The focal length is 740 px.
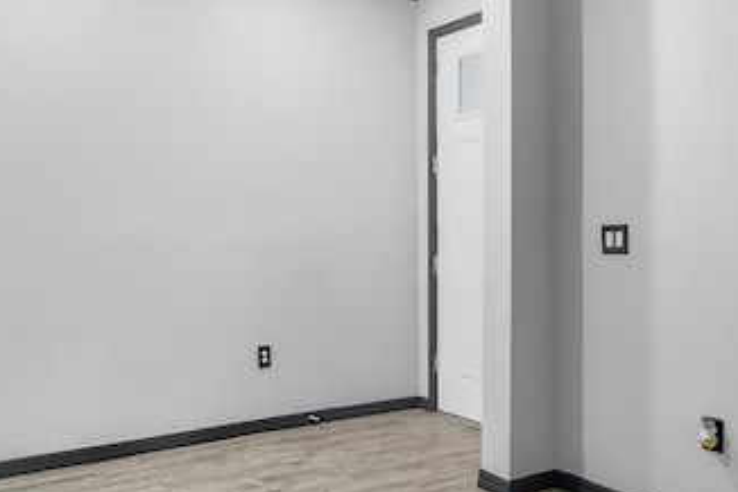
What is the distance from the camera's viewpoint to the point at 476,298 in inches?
177

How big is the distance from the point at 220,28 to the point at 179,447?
2260mm

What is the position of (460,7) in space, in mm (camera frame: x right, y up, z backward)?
(545, 1434, -4475)

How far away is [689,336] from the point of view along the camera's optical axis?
2868 millimetres

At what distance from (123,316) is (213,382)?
0.63 metres

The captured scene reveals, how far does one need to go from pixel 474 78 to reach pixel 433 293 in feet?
4.45

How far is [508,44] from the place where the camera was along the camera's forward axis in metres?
3.26

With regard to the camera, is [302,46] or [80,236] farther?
[302,46]

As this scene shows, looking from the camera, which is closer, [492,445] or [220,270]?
[492,445]

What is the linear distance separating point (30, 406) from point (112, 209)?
1.02 metres

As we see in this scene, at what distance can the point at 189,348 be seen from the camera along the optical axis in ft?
12.9

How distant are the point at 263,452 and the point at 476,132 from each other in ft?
7.13

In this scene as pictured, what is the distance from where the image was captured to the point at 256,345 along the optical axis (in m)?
4.19

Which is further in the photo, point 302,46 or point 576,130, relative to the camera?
point 302,46

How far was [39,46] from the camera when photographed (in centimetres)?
348

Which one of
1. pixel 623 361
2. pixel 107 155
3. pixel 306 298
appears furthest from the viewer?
pixel 306 298

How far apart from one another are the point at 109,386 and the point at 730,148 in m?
2.95

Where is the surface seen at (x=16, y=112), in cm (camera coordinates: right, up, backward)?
(-166, 63, -342)

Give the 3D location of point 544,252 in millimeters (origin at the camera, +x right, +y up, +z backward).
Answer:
(781, -27, -3380)

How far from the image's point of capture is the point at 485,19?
3.36 metres

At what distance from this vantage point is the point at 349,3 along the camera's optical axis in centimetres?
452

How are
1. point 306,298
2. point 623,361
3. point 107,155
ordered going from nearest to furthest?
point 623,361
point 107,155
point 306,298

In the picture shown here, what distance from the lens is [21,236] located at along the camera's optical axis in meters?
3.44
